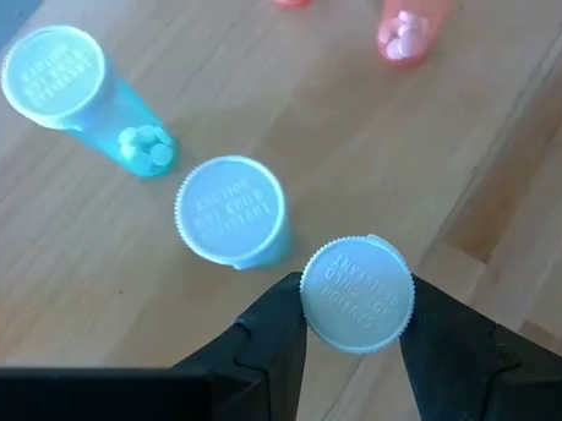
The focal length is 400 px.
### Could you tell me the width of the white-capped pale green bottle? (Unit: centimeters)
~2.6 centimeters

